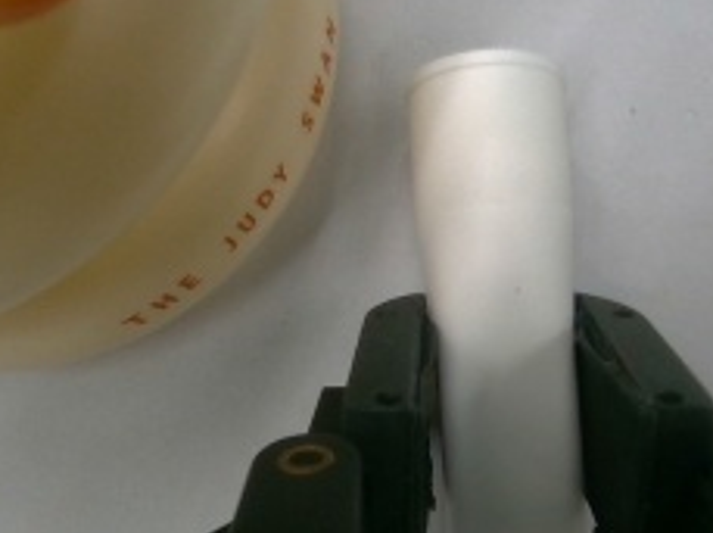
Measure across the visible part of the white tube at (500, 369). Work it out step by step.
True size ≈ 1.5 cm
Opposite edges: (442, 373), (570, 365)
Size in pixels = √((570 − 442)² + (373 − 365)²) = 128 px
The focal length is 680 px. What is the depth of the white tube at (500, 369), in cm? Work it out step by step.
Depth = focal length × true size / size in pixels = 680 × 1.5 / 128 = 8.0 cm
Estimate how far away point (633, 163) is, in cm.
11.5
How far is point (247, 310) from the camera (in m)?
0.115
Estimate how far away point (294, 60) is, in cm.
8.9
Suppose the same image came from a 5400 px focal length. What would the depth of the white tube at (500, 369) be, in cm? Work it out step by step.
Depth = focal length × true size / size in pixels = 5400 × 1.5 / 128 = 63.3 cm
